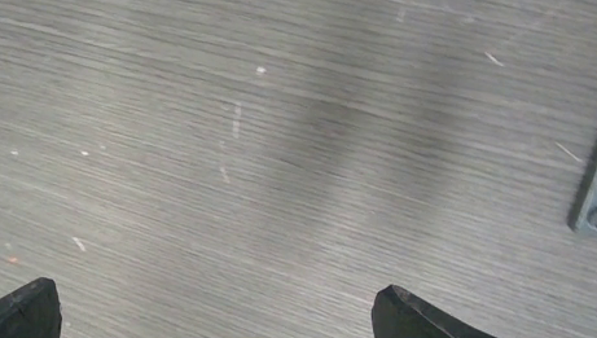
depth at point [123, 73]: 0.273 meters
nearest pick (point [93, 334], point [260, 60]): point [260, 60]
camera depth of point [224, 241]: 0.275 meters
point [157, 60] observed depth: 0.268 meters
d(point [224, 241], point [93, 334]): 0.103 meters
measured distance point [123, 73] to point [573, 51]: 0.193 meters
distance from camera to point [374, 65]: 0.248 meters
